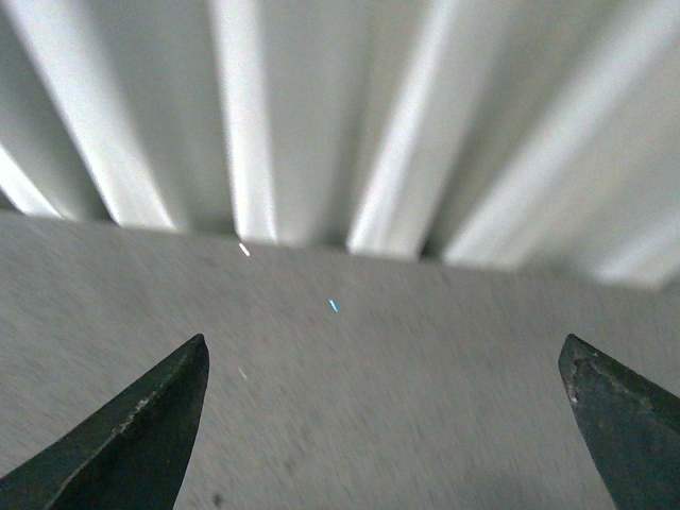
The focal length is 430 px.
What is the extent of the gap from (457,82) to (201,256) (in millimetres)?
324

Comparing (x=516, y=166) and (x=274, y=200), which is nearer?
(x=516, y=166)

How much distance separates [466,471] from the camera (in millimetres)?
371

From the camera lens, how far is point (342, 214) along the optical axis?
0.497 meters

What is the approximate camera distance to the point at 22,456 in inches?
13.63

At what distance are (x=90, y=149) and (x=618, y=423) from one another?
0.461 meters

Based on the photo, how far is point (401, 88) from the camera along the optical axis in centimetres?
31.9

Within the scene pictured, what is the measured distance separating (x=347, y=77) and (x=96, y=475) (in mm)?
349

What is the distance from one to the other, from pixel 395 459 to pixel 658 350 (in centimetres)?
32.6

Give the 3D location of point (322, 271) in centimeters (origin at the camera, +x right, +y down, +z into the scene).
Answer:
(-1.9, 1.1, 48.3)

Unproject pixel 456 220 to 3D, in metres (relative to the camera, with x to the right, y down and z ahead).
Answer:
(0.134, -0.047, 0.487)

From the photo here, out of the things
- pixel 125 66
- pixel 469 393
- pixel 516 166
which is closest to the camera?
pixel 125 66

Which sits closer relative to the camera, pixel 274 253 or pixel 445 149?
pixel 445 149

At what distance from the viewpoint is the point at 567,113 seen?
327mm

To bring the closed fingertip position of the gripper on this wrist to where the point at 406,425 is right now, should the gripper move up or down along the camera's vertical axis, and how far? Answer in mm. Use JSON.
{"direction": "down", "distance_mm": 130}

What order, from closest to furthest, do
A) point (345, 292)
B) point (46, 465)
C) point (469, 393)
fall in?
point (46, 465)
point (469, 393)
point (345, 292)

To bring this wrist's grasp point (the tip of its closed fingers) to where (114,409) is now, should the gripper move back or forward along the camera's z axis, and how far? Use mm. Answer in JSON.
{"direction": "back", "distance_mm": 29}

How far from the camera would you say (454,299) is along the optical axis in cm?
47.8

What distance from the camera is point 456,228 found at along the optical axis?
493 mm

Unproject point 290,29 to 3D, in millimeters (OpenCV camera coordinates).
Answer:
(-34, -161, 292)

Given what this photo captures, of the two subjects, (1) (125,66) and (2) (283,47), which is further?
(1) (125,66)

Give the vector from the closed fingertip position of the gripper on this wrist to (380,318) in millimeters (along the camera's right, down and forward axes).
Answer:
(35, 39, 353)

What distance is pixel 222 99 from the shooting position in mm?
340

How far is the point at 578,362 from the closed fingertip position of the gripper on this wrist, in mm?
45

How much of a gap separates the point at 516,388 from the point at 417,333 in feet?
0.366

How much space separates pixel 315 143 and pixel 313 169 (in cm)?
3.3

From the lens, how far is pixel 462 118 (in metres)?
0.334
